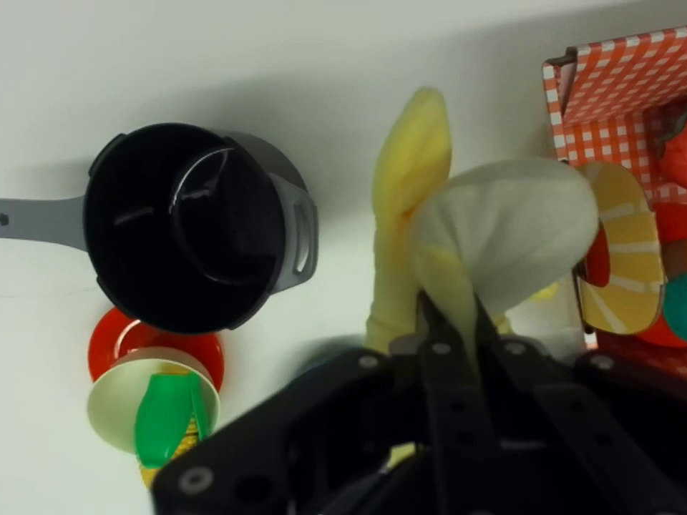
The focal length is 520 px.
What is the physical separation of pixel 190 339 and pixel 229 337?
27mm

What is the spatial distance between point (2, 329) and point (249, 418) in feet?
1.225

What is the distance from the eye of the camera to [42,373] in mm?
394

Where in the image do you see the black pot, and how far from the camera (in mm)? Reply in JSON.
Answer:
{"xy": [184, 229], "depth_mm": 360}

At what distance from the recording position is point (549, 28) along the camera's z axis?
330 millimetres

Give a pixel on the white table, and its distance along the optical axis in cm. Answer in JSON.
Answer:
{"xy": [31, 71], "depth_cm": 36.2}

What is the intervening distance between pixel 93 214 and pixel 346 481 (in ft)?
0.771

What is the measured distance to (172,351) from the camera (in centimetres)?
34.2

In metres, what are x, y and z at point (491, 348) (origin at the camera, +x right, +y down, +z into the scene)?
(0.037, 0.022, 0.129)

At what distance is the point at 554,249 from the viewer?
0.152 m

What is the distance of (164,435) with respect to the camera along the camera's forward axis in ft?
1.067

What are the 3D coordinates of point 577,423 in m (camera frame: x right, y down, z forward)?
(0.042, 0.030, 0.093)

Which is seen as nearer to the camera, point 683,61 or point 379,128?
point 683,61

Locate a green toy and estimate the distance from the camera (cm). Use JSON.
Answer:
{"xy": [163, 422], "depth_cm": 32.9}

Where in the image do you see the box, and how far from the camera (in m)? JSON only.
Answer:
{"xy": [675, 68], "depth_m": 0.265}

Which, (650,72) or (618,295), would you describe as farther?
(650,72)

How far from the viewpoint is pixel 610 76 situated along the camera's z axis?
26.1 centimetres

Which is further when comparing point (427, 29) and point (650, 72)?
point (427, 29)

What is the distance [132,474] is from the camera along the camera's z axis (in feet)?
1.316

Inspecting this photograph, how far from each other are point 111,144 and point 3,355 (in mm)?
223

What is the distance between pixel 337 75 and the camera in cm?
34.5

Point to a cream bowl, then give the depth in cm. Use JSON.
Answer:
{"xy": [110, 411], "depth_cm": 33.9}

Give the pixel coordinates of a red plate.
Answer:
(195, 344)
